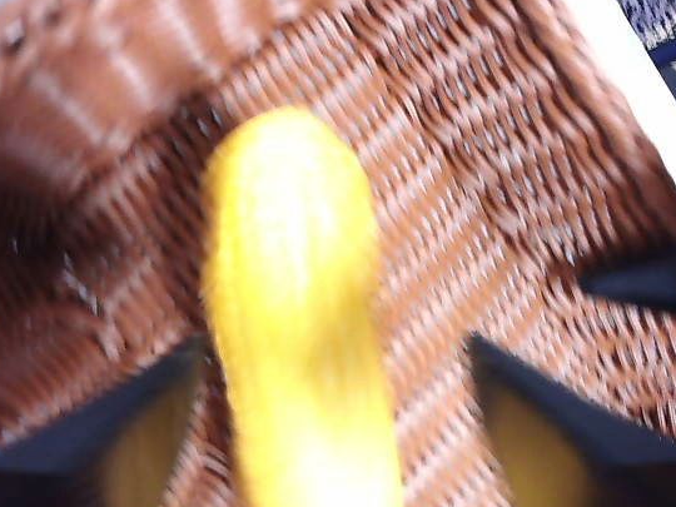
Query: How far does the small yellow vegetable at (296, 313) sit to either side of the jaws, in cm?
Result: left: 1.3 centimetres
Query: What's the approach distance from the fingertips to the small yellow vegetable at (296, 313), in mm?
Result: around 45 millimetres
